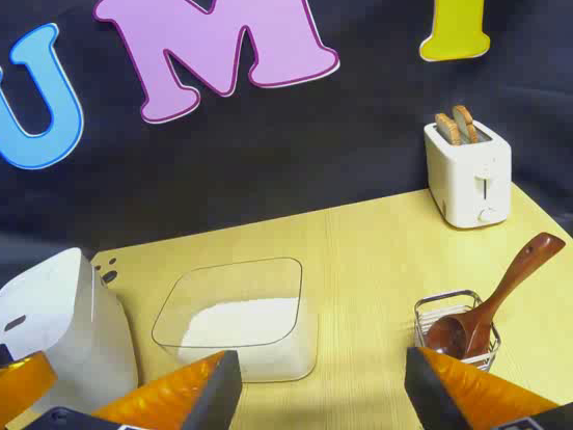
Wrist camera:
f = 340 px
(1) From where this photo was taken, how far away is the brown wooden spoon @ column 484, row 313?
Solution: The depth is 25.9 cm.
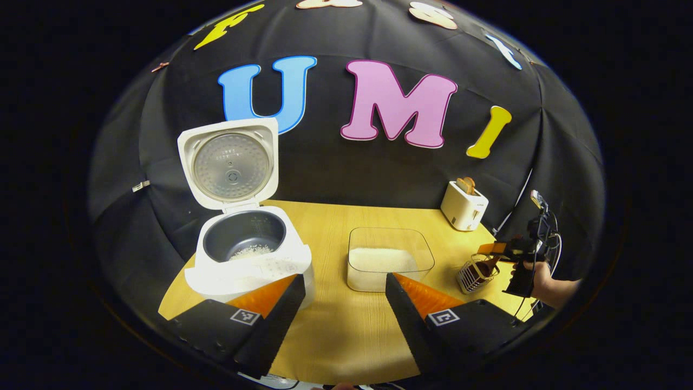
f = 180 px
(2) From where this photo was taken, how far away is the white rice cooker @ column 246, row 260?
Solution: The depth is 22.0 cm.
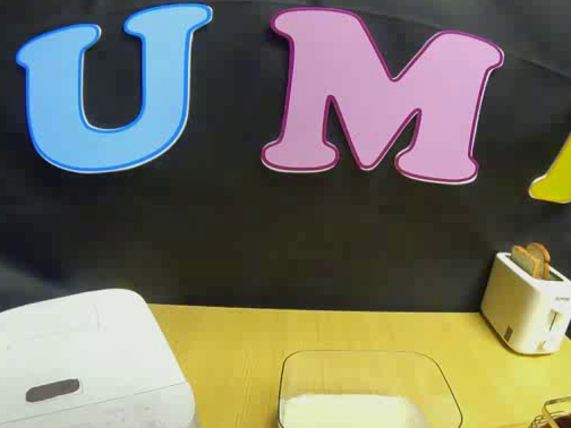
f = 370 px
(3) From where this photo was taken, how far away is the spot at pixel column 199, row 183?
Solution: The depth is 56.7 cm.
